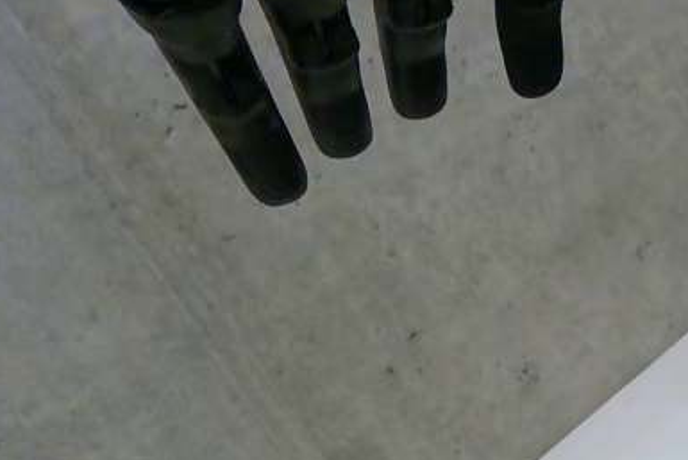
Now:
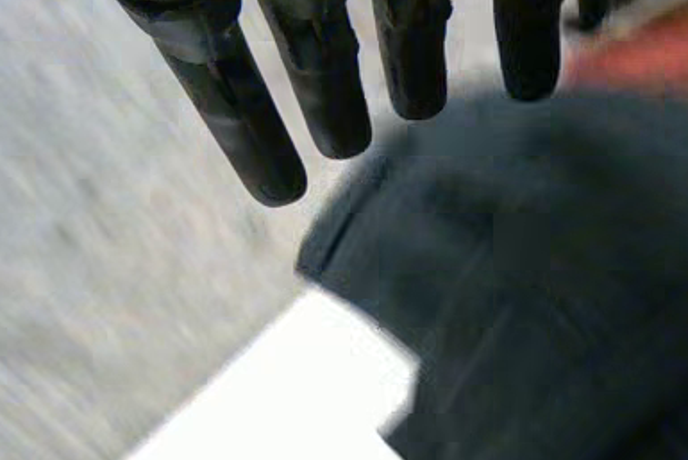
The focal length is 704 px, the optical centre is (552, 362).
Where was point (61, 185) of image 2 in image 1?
[395, 335]
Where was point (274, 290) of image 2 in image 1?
[538, 431]
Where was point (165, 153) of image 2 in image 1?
[469, 312]
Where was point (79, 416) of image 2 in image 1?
out of view
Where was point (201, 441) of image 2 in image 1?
out of view
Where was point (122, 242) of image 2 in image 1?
[430, 382]
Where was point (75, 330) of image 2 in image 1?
[389, 451]
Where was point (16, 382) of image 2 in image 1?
out of view
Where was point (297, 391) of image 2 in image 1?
out of view
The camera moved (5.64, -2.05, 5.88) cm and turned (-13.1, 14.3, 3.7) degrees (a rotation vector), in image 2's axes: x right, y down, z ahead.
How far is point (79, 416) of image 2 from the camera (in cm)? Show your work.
In image 1: out of view, so can't triangulate
Depth by eye ≈ 51.2 cm
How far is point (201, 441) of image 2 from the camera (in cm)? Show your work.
In image 1: out of view, so can't triangulate
Depth by eye ≈ 46.9 cm
